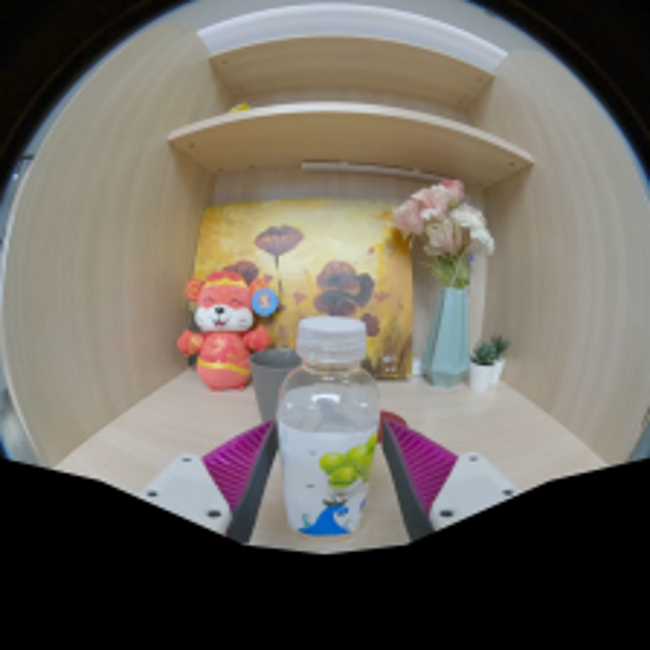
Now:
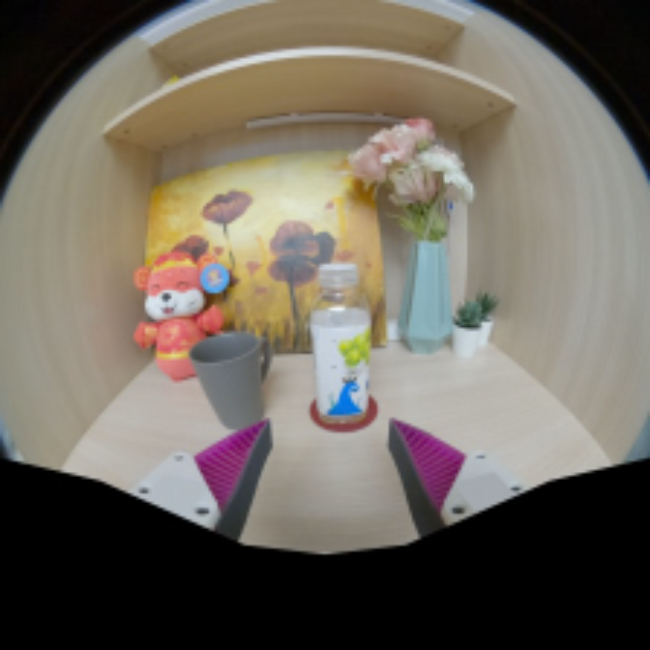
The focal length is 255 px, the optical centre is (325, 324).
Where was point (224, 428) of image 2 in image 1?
hidden
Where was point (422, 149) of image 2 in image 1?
[453, 207]
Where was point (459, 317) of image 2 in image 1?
[476, 356]
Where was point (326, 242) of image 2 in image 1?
[366, 282]
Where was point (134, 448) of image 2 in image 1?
[172, 442]
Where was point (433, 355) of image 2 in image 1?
[452, 389]
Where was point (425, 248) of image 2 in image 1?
[450, 294]
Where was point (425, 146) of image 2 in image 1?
[456, 204]
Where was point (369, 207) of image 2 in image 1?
[405, 255]
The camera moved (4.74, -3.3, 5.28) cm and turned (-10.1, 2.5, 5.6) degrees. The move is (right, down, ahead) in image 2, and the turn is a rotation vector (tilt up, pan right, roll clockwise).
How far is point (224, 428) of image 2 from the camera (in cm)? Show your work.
Same point in image 1: hidden, so can't triangulate
Depth by eye ≈ 28.7 cm
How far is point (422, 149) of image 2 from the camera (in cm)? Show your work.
Same point in image 1: (453, 207)
Lens distortion: too large to triangulate
Depth by eye ≈ 31.8 cm
